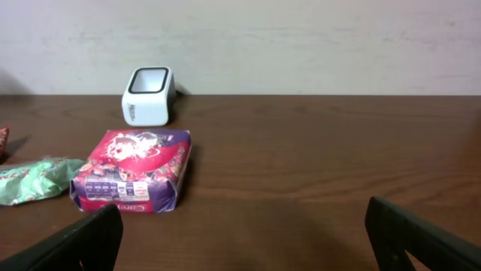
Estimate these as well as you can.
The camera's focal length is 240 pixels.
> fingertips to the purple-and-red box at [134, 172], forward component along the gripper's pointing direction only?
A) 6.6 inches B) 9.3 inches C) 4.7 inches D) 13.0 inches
A
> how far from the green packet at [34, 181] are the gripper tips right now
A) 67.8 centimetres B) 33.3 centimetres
B
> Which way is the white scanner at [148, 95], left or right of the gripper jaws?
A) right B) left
B
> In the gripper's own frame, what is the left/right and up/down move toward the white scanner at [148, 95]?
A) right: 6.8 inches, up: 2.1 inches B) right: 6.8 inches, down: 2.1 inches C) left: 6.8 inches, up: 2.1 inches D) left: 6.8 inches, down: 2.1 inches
D
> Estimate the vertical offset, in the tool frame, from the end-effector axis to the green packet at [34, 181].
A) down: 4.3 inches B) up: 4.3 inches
A
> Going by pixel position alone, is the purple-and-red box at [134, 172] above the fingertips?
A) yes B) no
A
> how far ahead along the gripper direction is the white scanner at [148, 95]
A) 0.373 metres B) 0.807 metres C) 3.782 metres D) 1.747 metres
A
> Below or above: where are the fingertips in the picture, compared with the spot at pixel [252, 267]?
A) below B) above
B
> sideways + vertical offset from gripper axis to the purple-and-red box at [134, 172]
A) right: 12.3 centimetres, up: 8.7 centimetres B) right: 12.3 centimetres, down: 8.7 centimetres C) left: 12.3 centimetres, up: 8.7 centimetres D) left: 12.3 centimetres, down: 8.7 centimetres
D
